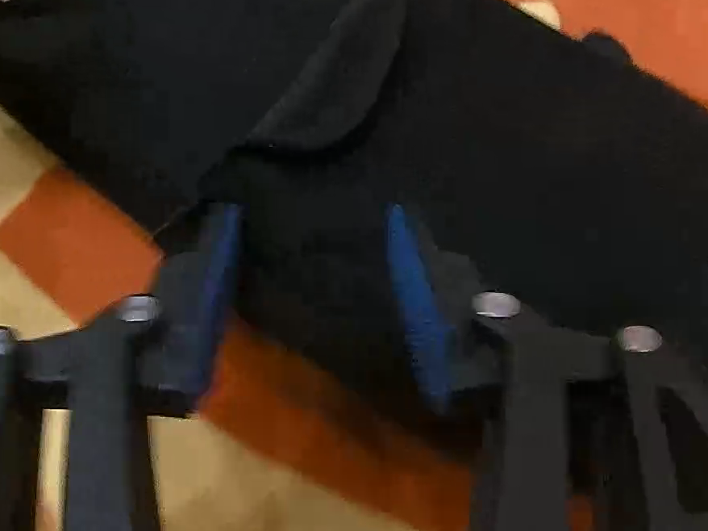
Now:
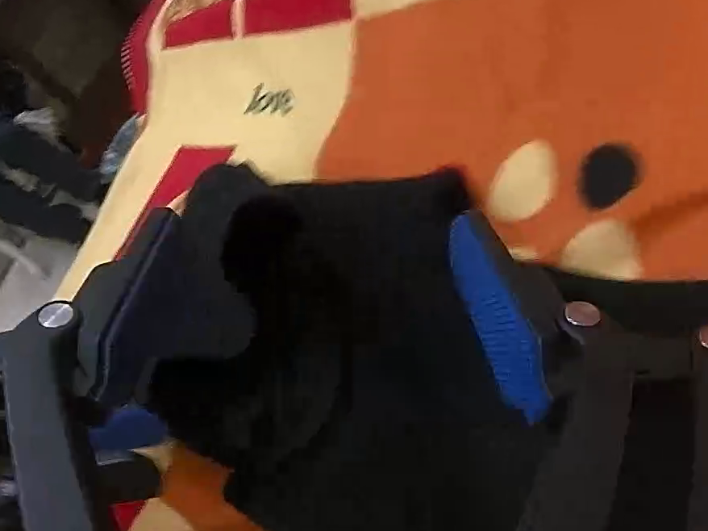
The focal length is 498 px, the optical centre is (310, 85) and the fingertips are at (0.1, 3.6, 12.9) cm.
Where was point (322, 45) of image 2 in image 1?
out of view
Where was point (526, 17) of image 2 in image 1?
out of view
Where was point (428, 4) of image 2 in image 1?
out of view
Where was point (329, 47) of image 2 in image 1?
out of view
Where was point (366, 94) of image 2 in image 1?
out of view
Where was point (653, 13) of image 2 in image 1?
out of view
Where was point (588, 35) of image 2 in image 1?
out of view
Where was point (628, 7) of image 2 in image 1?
out of view
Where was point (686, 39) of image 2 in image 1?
[679, 0]
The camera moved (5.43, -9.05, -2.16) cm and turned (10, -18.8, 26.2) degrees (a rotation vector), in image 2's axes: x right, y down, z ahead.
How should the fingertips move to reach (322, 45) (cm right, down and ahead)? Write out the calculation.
In image 1: out of view, so can't triangulate
Depth by eye ~ 34.1 cm
Right of the camera = (x - centre x) * depth / focal length = (322 - 310) * 34.1 / 498 = 0.8 cm
Down from the camera = (y - centre y) * depth / focal length = (45 - 85) * 34.1 / 498 = -2.7 cm
Offset = (right, down, depth) - fingertips = (0.8, -2.7, 34.1) - (0.1, 3.6, 12.9) = (0.7, -6.3, 21.2) cm
If I closed now, would that point be between the fingertips? no
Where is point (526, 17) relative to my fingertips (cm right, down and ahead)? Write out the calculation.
In image 1: out of view, so can't triangulate
Depth by eye ~ 23.6 cm
Right of the camera ~ 11.0 cm
Down from the camera ~ -3.5 cm
Offset = (right, down, depth) - fingertips = (11.0, -3.5, 23.6) - (0.1, 3.6, 12.9) = (10.9, -7.1, 10.7) cm
If I closed now, would that point be between the fingertips? no
